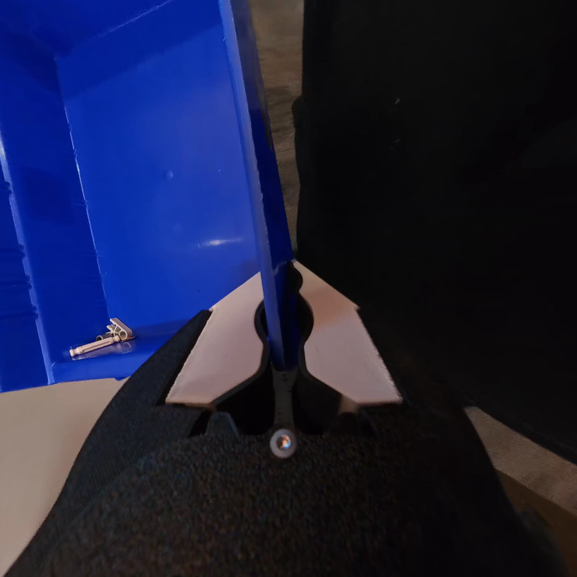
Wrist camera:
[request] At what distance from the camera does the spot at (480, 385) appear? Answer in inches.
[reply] ~6.4 inches
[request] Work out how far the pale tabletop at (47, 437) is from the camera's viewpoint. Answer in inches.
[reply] ~11.7 inches
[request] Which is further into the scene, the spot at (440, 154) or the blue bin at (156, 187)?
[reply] the blue bin at (156, 187)
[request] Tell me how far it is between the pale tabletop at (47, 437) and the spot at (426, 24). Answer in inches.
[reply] ~20.2 inches
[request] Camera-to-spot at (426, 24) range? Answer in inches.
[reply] ~4.8 inches
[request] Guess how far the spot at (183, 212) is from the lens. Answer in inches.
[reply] ~8.2 inches
